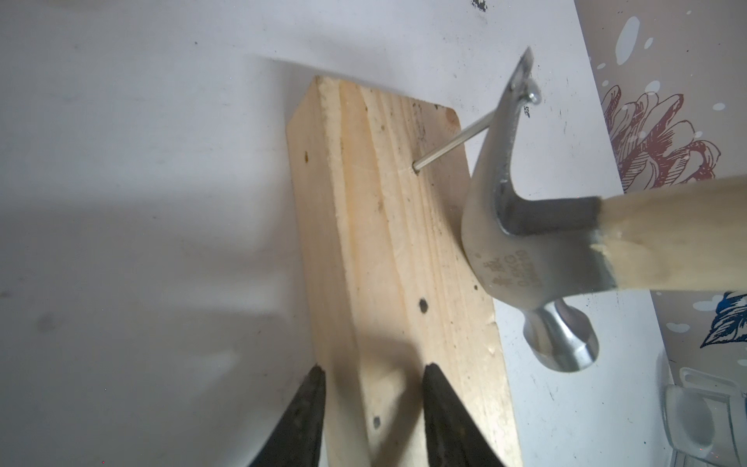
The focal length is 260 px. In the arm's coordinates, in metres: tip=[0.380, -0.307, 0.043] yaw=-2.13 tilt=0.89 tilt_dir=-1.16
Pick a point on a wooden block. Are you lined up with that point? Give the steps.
Wooden block: pixel (400, 308)
Going straight down, the gripper lands at: (372, 376)
Error right in the image ≈ 0.006 m
Error up in the image ≈ 0.023 m
Image right, in the arm's axes = (cos(yaw), sin(yaw)) = (cos(-2.13), sin(-2.13)) = (-0.531, -0.848)
Image up, in the arm's axes = (-sin(yaw), cos(yaw)) = (0.848, -0.531)
Move = error right · image right + error up · image up = 0.006 · (-0.531, -0.848) + 0.023 · (0.848, -0.531) = (0.016, -0.017) m
Goal = tip + move = (0.380, -0.307) + (0.016, -0.017) = (0.396, -0.324) m
Distance to move = √(0.016² + (-0.017)²) = 0.023 m
Lined up (within 0.02 m)? 0.023 ≥ 0.02, so no
